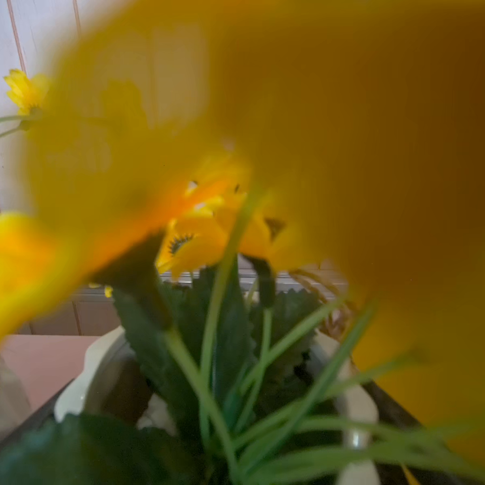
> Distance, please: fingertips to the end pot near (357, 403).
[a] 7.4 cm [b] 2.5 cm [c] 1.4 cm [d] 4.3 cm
d
